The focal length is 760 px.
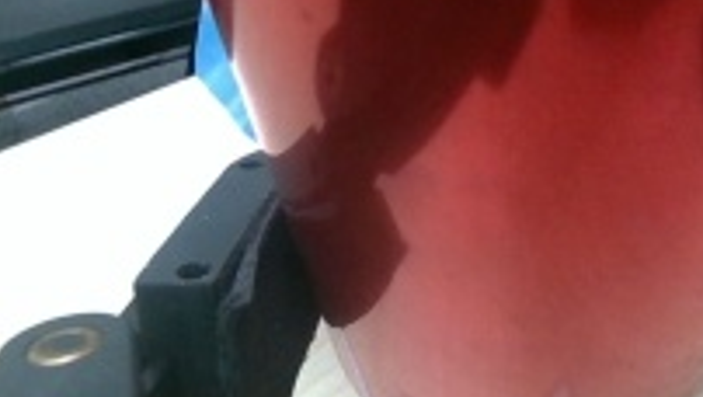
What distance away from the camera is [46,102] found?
1.65 metres

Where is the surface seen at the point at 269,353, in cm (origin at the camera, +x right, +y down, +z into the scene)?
(-0.8, 1.6, 8.3)

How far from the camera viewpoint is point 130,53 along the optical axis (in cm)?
109.7

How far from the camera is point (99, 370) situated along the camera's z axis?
67 millimetres

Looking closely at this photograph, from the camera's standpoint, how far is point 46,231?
40.6cm

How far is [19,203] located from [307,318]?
0.37 metres

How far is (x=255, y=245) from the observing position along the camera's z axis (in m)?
0.08

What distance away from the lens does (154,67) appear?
1748 mm

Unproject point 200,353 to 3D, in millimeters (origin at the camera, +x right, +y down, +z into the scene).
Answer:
(-14, 14, 74)

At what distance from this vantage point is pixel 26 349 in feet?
0.23

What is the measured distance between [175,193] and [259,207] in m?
0.35

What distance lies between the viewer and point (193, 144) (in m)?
0.46

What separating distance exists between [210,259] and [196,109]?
0.42 meters

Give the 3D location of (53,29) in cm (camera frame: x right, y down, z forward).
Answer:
(-39.1, -22.7, 105.2)

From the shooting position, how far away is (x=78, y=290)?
375mm
